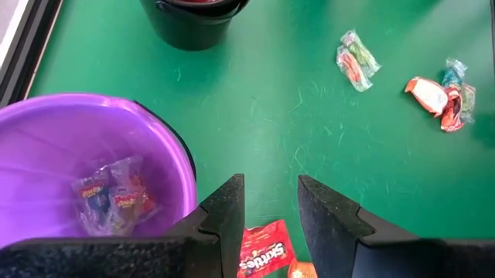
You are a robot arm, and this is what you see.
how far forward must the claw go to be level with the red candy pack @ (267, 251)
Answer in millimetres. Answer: 147 mm
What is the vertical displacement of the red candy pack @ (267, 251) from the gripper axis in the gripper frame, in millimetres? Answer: down by 177 mm
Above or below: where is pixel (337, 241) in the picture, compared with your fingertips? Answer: below
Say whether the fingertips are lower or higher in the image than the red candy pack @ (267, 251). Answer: higher
